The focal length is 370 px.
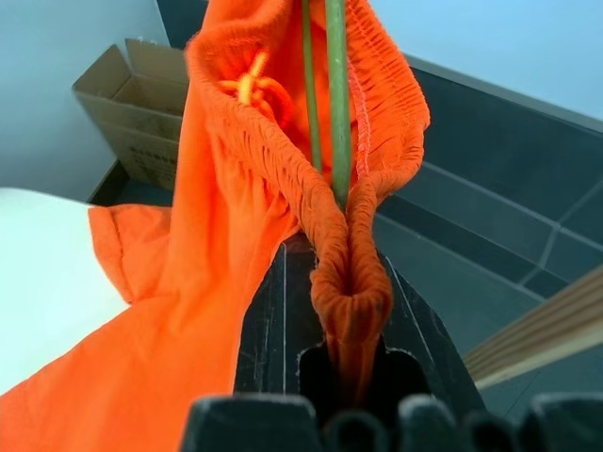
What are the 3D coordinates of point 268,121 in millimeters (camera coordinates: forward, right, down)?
(93, -7, -26)

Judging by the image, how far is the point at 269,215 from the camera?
10.6 cm

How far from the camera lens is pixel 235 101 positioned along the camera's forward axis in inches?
3.92

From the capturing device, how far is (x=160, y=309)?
25.7cm

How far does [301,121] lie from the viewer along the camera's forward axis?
132 millimetres

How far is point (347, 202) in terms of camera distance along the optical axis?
0.080 m

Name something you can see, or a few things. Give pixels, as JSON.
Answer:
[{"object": "wire hanger", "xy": [334, 94]}]

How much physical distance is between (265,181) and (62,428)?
0.857ft

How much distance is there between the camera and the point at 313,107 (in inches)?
5.06

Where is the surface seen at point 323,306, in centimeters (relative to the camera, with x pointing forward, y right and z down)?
(6.1, 0.4, 1.3)

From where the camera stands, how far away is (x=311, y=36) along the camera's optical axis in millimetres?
125

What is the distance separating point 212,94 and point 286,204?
36mm

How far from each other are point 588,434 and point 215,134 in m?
0.105

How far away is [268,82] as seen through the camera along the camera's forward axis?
0.117 meters

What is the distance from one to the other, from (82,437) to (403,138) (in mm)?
280

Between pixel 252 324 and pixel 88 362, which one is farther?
pixel 88 362

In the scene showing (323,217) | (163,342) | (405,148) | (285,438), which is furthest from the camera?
(163,342)

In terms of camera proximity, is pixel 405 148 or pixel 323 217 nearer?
pixel 323 217
